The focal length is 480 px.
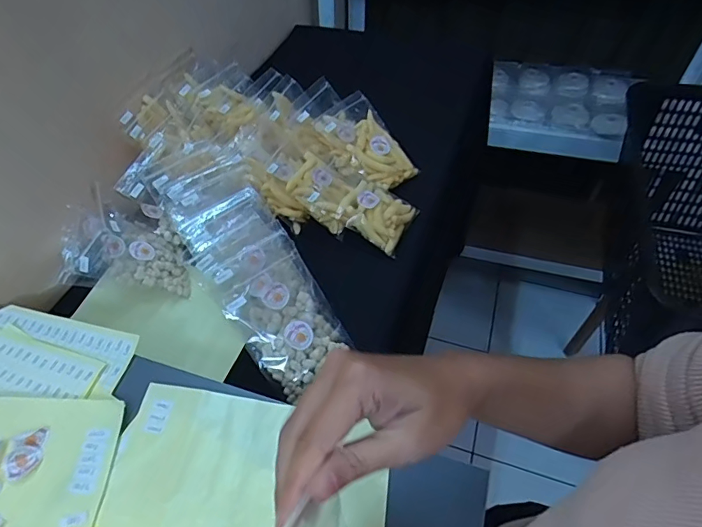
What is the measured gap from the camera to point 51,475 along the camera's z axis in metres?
0.357

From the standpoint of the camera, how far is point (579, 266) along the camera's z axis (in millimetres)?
1477

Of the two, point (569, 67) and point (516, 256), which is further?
point (516, 256)

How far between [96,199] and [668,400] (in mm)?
580

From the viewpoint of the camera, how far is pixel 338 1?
131.8cm

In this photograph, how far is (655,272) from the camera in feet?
3.675

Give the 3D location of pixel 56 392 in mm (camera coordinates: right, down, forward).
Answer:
(-258, 113, 399)

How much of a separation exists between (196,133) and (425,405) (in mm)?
534

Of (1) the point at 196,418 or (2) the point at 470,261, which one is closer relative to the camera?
(1) the point at 196,418

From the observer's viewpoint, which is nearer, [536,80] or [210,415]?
[210,415]

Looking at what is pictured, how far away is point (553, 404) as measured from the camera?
0.973ft

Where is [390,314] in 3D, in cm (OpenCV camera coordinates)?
(5.3, 7.0, 66.1)

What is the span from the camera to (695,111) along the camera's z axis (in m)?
0.987

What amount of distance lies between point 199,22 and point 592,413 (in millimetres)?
1383

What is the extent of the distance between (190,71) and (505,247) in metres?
1.101

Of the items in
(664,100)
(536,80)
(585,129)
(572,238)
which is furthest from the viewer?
(572,238)

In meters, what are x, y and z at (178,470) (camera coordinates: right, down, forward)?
(-0.132, 0.159, 0.357)

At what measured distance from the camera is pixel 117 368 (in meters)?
0.416

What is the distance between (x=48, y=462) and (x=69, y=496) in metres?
0.036

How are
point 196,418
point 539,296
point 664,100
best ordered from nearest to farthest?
1. point 196,418
2. point 664,100
3. point 539,296

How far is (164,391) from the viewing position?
0.400 meters

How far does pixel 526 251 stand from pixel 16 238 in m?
1.346

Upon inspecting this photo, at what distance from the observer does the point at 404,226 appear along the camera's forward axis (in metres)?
0.614
